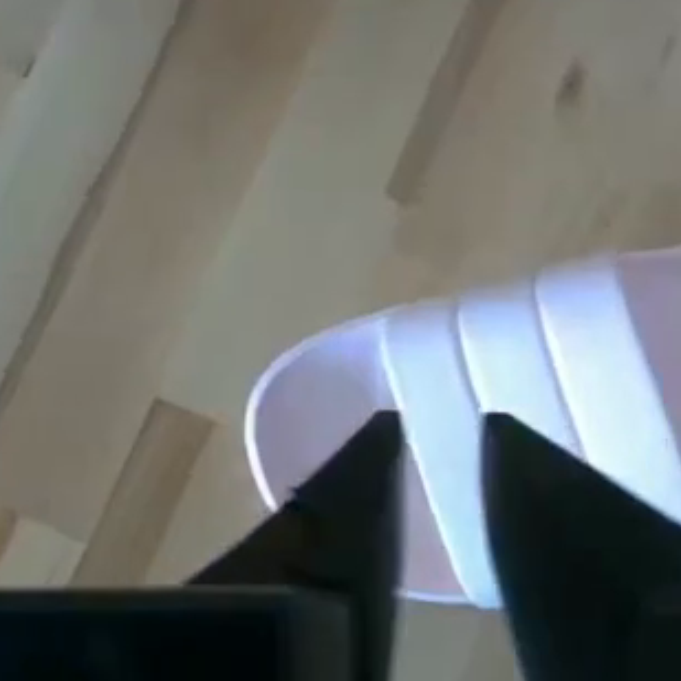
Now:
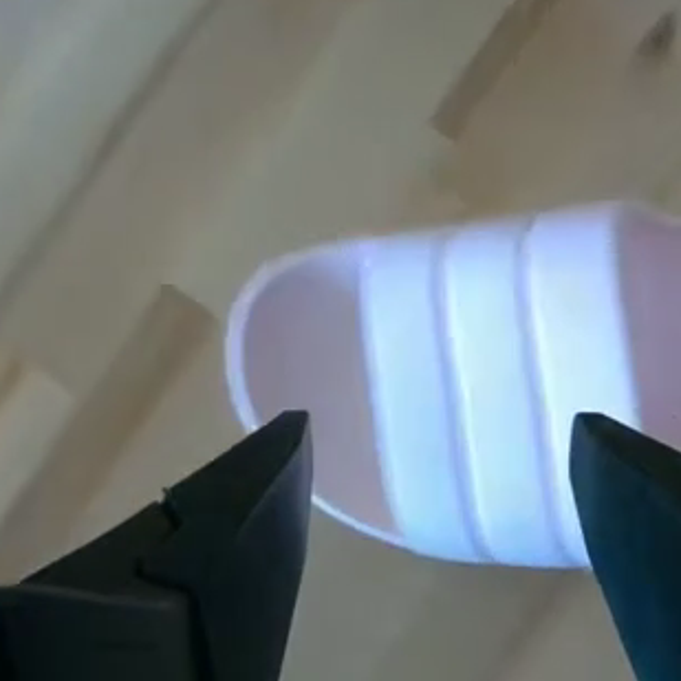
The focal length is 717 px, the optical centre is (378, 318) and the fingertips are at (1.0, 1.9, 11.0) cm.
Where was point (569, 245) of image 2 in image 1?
[582, 299]
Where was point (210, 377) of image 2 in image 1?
[222, 478]
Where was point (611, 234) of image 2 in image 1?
[614, 283]
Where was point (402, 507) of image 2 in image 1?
[453, 559]
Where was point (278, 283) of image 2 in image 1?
[289, 370]
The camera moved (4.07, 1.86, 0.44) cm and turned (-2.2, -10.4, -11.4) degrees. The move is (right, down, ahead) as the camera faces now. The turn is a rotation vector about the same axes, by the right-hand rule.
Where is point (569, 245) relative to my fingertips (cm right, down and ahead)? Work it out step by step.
In image 1: (582, 299)
Lens distortion: small
Corrected for the turn = (582, 299) rotated by (2.2, 10.4, 11.4) degrees = (734, 326)
Shift in x = 734 − 569 = 165 px
Pixels from centre = 734 − 378 = 356 px
Depth = (focal length × move right − pixels from centre × move ahead) / shift = (717 × 4.07 − 356 × 0.44) / 165 = (2918.19 − 156.64) / 165 = 2761.55 / 165 = 16.7 cm
Right of the camera = (x − centre x) × depth / focal length = (569 − 378) × 16.7 / 717 = 4.4 cm
Down from the camera = (y − centre y) × depth / focal length = (245 − 318) × 16.7 / 717 = -1.7 cm
Offset = (right, down, depth) − fingertips = (4.4, -1.7, 16.7) − (1.0, 1.9, 11.0) = (3.4, -3.6, 5.7) cm
Is that point where the fingertips would close? no
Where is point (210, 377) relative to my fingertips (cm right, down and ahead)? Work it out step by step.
In image 1: (222, 478)
Lens distortion: small
Corrected for the turn = (222, 478) rotated by (2.2, 10.4, 11.4) degrees = (330, 426)
Shift in x = 330 − 210 = 120 px
Pixels from centre = 330 − 378 = -48 px
Depth = (focal length × move right − pixels from centre × move ahead) / shift = (717 × 4.07 − (-48) × 0.44) / 120 = (2918.19 − (-21.12)) / 120 = 2939.31 / 120 = 24.5 cm
Right of the camera = (x − centre x) × depth / focal length = (210 − 378) × 24.5 / 717 = -5.7 cm
Down from the camera = (y − centre y) × depth / focal length = (377 − 318) × 24.5 / 717 = 2.0 cm
Offset = (right, down, depth) − fingertips = (-5.7, 2.0, 24.5) − (1.0, 1.9, 11.0) = (-6.7, 0.1, 13.5) cm
Is that point where the fingertips would close? no
